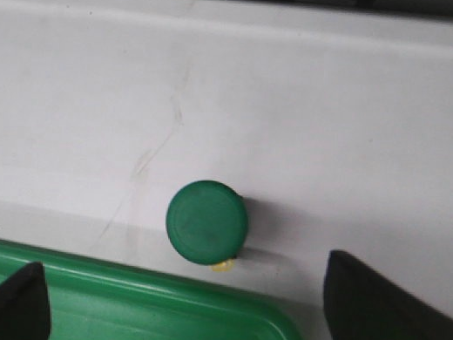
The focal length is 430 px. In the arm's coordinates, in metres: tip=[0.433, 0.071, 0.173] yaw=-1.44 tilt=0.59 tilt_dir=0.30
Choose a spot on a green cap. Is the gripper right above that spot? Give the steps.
Green cap: at (208, 221)
Where the gripper would land: (220, 277)
Offset right in the image: about -0.001 m
Offset up in the image: about 0.026 m
Image right, in the arm's axes = (cos(yaw), sin(yaw)) = (cos(-1.44), sin(-1.44)) = (0.130, -0.991)
Image up, in the arm's axes = (-sin(yaw), cos(yaw)) = (0.991, 0.130)
Move = offset right * image right + offset up * image up = -0.001 * (0.130, -0.991) + 0.026 * (0.991, 0.130) = (0.026, 0.004) m
Target = tip + move = (0.433, 0.071) + (0.026, 0.004) = (0.459, 0.075) m
Length of the move = sqrt(0.026^2 + 0.004^2) = 0.026 m
Lined up (within 0.02 m)? 0.026 >= 0.02, so no
